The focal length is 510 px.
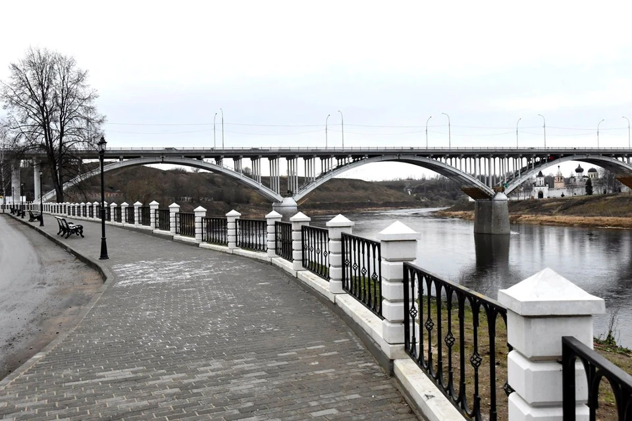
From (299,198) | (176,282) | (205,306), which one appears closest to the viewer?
(205,306)

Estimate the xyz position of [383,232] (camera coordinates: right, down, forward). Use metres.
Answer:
(0.61, 0.20, 4.61)

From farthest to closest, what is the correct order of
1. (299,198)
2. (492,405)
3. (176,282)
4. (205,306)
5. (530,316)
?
(299,198), (176,282), (205,306), (492,405), (530,316)

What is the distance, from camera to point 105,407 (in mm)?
4062

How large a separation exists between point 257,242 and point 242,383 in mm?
9666

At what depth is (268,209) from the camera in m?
77.2

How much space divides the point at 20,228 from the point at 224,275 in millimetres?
23222

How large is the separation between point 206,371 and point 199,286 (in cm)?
451

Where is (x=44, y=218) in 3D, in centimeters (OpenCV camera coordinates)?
(-1957, 57, 3678)

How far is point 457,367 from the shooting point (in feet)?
17.4

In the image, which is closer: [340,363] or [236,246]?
[340,363]

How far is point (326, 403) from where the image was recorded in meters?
4.07

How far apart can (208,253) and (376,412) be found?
10.9 m

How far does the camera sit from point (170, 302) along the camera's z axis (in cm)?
790

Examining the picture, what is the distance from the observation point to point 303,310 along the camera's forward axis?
7160mm

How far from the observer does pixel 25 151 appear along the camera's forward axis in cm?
3900

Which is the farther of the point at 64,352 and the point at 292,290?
the point at 292,290

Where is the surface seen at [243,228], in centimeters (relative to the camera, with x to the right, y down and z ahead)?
(-197, 49, 1397)

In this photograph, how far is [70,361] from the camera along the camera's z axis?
5.21 meters

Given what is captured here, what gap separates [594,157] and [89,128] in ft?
179

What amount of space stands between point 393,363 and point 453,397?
1042 millimetres

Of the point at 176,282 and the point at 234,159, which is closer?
the point at 176,282

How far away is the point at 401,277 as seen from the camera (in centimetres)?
470
